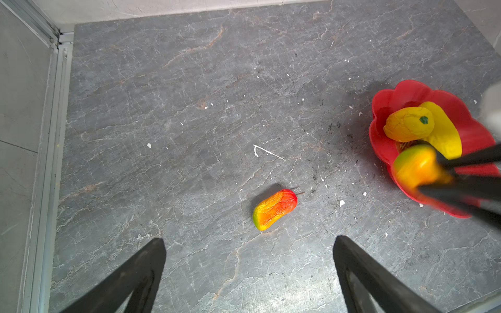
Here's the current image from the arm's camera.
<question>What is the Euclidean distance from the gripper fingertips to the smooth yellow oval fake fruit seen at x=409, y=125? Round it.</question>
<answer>15 inches</answer>
